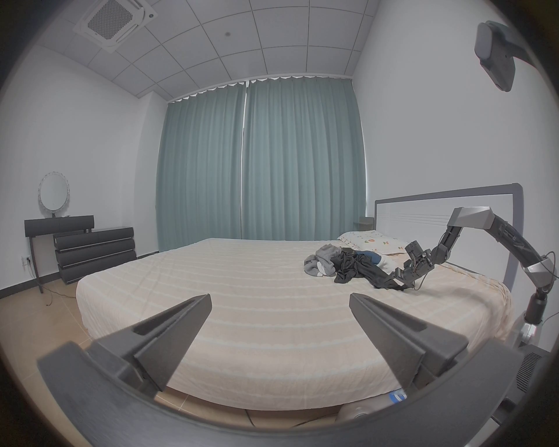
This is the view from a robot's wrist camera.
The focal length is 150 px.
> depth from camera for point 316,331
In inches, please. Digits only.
14
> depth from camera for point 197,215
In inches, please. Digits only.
83
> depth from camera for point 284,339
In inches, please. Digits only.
13
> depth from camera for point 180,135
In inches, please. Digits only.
81
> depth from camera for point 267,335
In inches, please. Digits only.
13
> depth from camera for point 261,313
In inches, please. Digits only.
17
